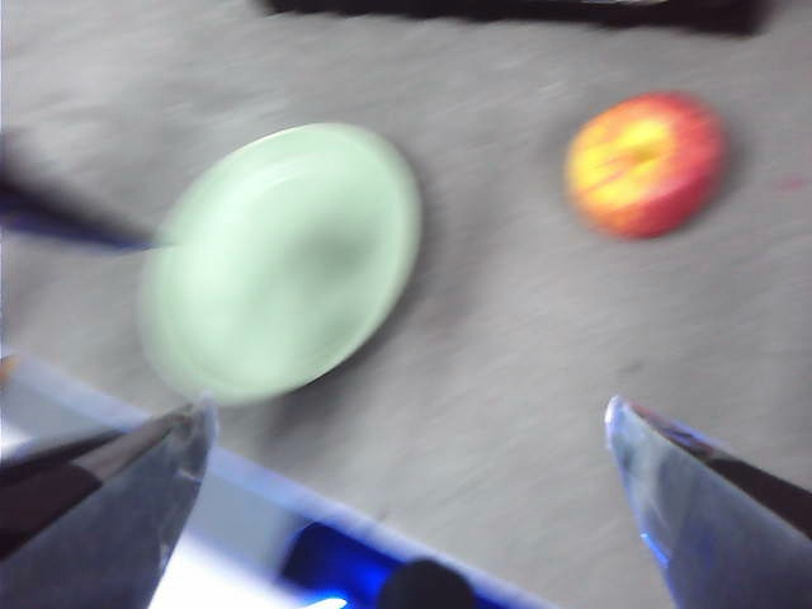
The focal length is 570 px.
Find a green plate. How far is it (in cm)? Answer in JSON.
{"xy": [283, 269], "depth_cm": 41.5}
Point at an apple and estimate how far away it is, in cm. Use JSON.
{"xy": [643, 161], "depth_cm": 28.6}
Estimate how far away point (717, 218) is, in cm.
32.4
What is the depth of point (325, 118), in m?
0.454
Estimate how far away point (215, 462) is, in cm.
38.0
